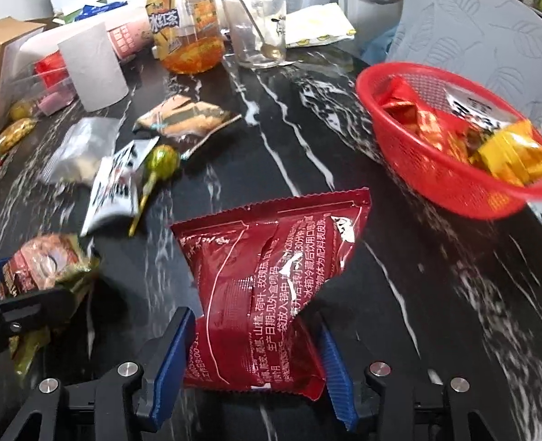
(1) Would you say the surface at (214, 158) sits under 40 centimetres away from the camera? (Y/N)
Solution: Y
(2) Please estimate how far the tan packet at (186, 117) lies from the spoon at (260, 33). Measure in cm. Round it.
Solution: 18 centimetres
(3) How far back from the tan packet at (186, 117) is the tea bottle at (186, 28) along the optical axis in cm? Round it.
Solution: 7 centimetres
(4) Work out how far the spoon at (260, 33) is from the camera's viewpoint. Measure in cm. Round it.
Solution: 31 centimetres
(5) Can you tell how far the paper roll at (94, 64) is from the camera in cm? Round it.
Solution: 29 centimetres
